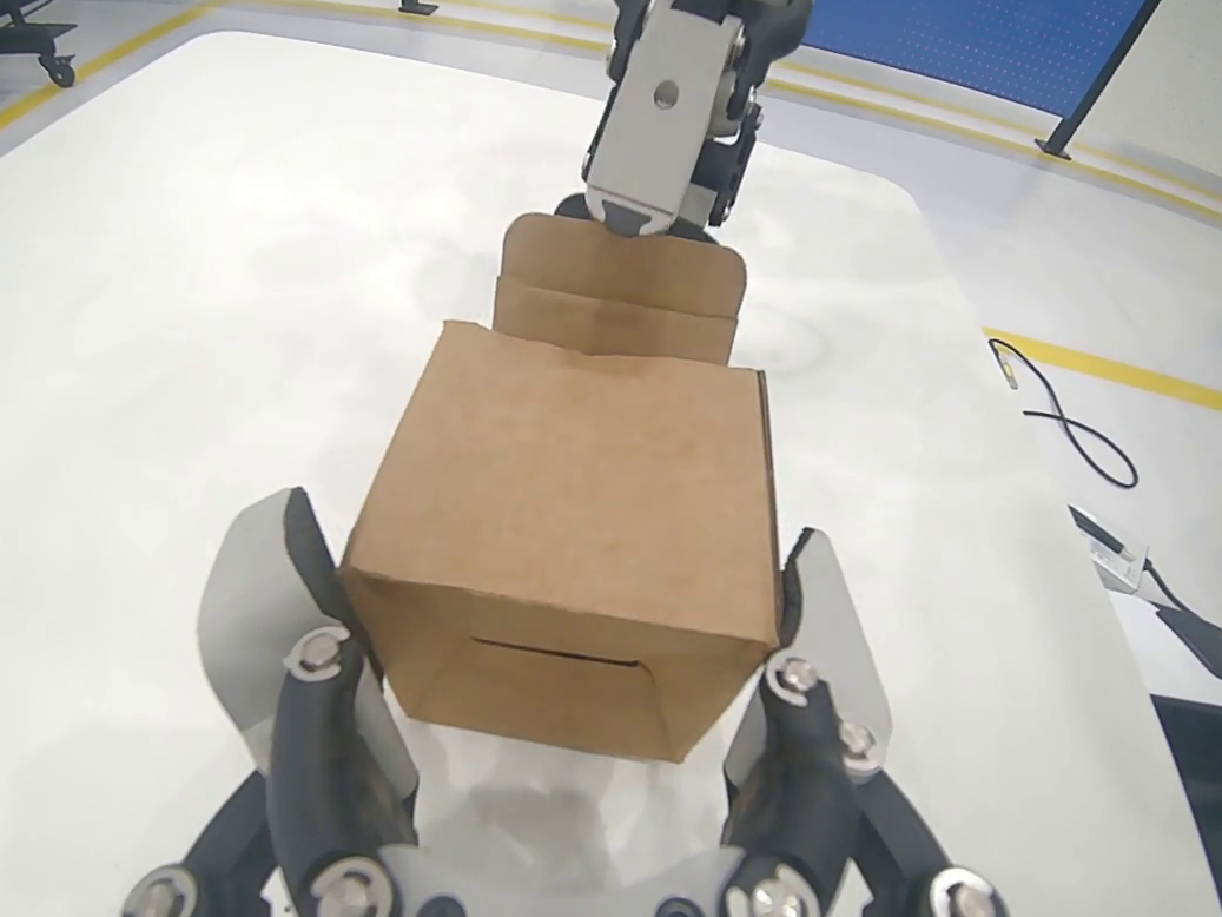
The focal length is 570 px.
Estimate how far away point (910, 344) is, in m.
0.316
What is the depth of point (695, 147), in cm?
13.0
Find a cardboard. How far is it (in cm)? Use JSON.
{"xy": [562, 563], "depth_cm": 9.8}
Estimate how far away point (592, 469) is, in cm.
11.2
